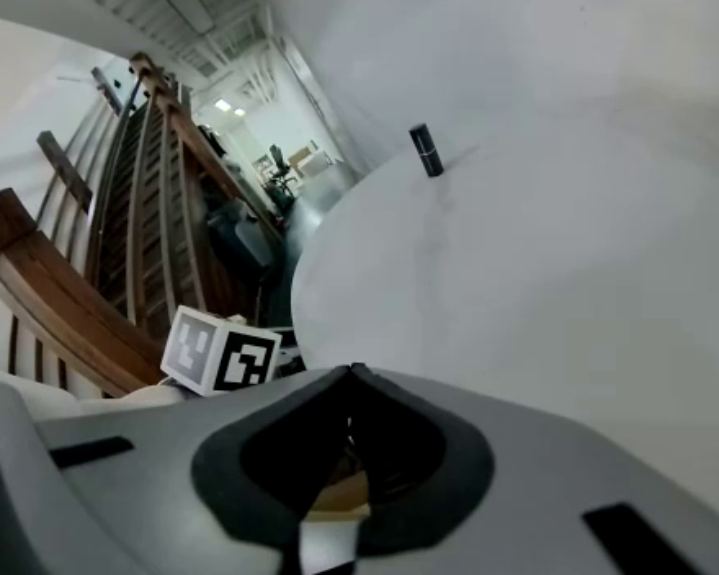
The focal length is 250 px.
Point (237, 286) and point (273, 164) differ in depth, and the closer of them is point (237, 286).
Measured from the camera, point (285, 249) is 7.9 feet away.
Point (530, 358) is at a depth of 0.4 feet.
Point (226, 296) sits 4.6 feet from the camera.
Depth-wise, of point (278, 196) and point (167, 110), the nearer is point (167, 110).
